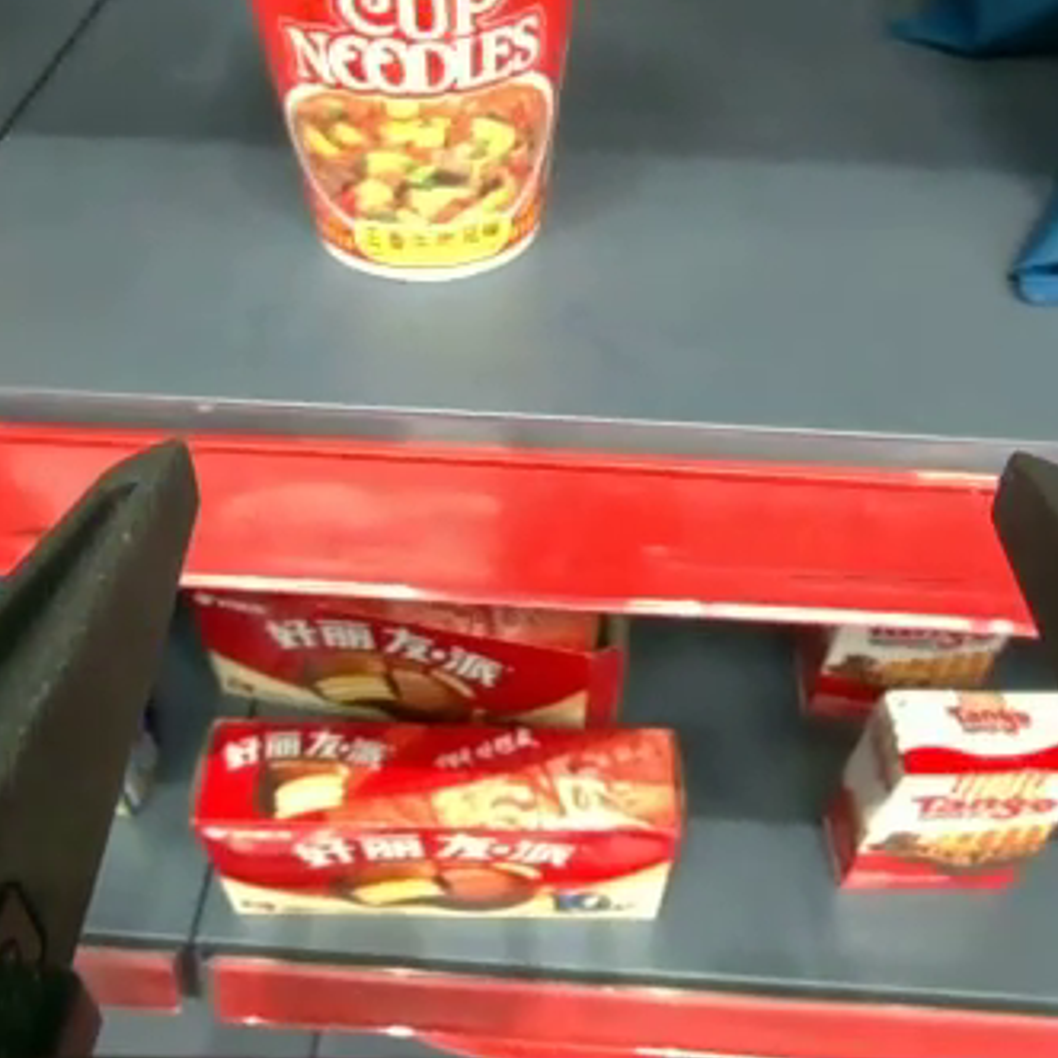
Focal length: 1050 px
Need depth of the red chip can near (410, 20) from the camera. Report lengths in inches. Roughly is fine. 10 inches or so.
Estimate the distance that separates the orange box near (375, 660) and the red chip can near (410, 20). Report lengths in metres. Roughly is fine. That's roughly 0.43 metres.
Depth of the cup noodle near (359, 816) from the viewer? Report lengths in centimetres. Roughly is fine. Somewhere near 52 centimetres.
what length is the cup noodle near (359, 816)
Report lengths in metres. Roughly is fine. I make the cup noodle near (359, 816) about 0.24 metres.
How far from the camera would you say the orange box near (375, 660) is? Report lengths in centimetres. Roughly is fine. 62 centimetres from the camera.
